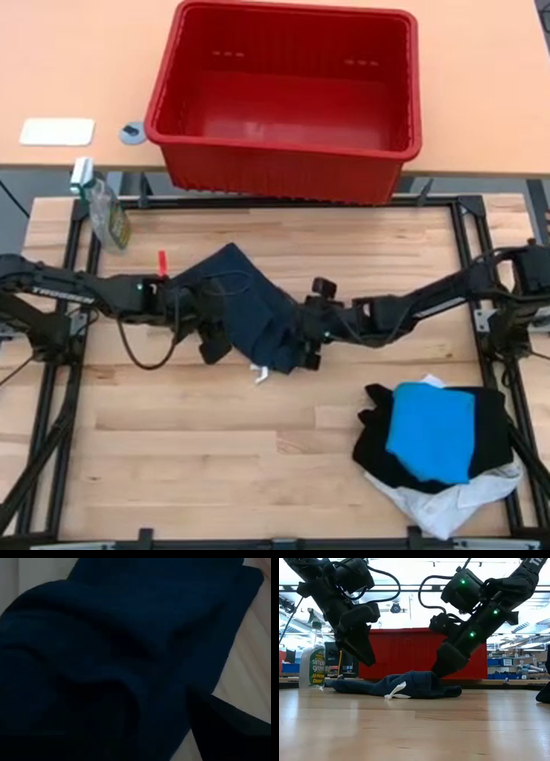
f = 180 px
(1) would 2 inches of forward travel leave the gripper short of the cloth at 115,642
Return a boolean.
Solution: false
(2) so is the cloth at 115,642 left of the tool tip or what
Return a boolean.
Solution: true
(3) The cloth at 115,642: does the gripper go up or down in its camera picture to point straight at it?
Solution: up
